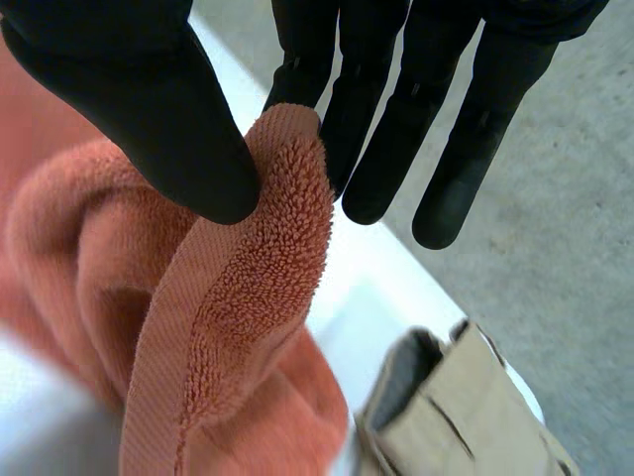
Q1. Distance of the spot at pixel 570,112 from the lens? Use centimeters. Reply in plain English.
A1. About 51.8 cm from the camera.

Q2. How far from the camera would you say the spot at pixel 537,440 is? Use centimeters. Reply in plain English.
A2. It's 31.0 cm away.

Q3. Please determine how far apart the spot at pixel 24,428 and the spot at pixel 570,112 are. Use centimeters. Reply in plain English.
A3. The distance is about 63.9 cm.

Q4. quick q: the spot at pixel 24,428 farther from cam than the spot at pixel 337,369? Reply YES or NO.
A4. NO

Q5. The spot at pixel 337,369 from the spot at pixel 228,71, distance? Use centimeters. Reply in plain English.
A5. roughly 55.5 cm

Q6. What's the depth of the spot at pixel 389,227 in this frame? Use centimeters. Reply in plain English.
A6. I'd estimate 66.9 cm.

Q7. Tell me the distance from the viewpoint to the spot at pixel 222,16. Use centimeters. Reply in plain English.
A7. The spot at pixel 222,16 sits about 73.5 cm away.

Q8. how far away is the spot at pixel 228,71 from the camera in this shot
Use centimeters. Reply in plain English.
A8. Approximately 68.6 cm.

